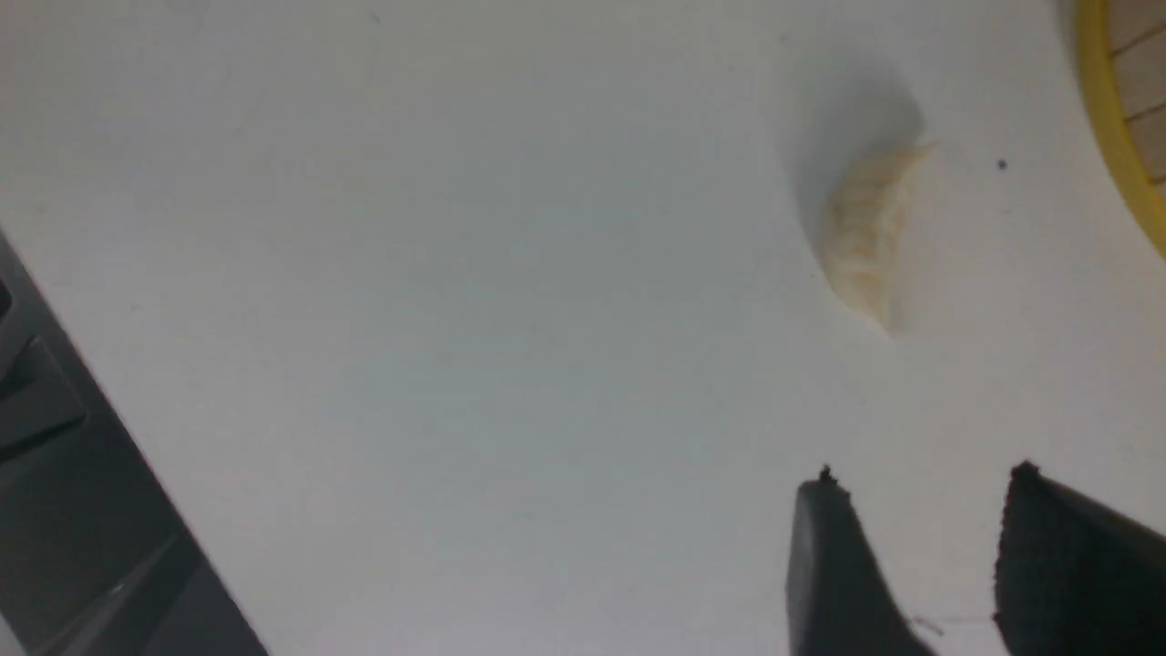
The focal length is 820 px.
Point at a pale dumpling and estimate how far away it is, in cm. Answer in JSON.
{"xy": [868, 203], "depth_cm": 24.0}
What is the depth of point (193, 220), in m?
0.272
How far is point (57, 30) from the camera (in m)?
0.277
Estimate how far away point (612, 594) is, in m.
0.259
